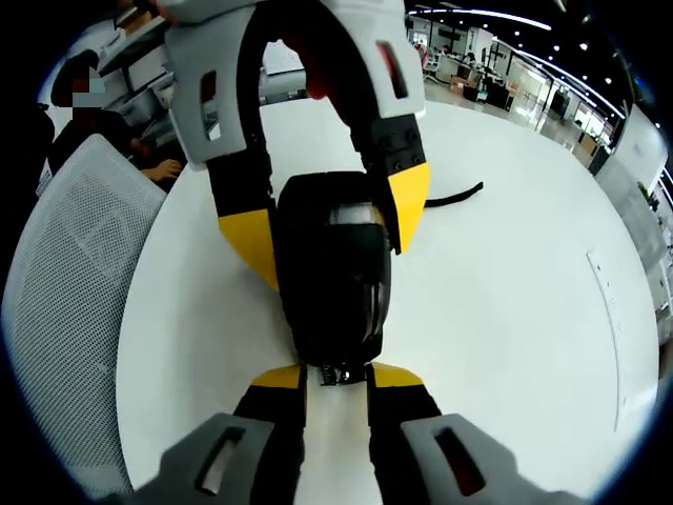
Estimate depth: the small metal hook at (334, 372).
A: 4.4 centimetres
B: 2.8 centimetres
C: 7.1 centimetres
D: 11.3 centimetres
D
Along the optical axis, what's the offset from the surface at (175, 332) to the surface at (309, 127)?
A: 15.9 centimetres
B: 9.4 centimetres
A
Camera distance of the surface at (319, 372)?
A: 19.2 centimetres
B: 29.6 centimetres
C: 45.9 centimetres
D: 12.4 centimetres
D
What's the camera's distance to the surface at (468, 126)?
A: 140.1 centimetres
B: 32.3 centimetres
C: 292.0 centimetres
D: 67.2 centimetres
B
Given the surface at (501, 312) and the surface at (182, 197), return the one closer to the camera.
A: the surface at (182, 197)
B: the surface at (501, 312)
B
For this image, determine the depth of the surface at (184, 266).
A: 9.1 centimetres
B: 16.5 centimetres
B
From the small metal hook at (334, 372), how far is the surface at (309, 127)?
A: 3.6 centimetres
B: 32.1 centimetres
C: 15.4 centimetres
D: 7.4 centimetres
B
